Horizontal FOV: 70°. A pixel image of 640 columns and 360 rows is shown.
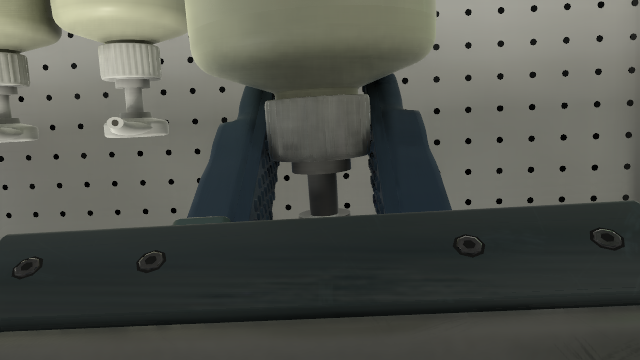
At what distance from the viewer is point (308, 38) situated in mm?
96

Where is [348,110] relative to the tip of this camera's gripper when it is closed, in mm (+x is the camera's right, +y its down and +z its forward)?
(7, 11, -43)

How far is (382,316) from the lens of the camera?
0.064m

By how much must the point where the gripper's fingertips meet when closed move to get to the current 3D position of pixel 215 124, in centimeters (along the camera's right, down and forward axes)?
(-10.5, -2.7, 30.1)

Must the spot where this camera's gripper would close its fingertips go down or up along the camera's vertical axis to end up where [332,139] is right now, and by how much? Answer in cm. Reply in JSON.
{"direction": "down", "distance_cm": 1.8}

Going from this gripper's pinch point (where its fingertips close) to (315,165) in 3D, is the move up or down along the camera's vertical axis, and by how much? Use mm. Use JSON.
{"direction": "down", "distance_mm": 25}

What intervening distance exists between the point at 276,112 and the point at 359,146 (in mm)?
24

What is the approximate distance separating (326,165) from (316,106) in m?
0.017

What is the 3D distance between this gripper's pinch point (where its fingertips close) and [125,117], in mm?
123

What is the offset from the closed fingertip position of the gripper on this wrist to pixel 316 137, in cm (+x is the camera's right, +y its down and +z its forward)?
(-0.1, 1.8, -4.5)

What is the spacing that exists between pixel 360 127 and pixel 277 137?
0.073 ft

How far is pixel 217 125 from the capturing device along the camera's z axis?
0.462 m

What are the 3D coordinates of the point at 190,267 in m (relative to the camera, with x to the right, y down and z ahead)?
(-0.020, 0.014, 0.073)

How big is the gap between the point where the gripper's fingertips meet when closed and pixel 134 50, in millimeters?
116

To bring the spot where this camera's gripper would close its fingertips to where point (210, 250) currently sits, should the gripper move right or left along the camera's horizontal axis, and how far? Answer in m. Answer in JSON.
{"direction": "left", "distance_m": 0.018}

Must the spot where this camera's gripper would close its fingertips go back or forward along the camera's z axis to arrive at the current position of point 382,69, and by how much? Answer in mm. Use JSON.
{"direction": "back", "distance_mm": 46}

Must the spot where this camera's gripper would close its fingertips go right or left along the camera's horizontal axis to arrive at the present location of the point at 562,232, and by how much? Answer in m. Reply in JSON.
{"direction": "right", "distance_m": 0.037}

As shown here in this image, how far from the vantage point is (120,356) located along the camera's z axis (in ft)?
0.197

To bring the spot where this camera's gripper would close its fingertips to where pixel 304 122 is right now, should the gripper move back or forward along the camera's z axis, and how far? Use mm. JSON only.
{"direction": "back", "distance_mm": 44}

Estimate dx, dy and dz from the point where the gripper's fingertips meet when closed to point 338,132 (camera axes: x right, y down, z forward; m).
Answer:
(0.004, 0.016, -0.044)
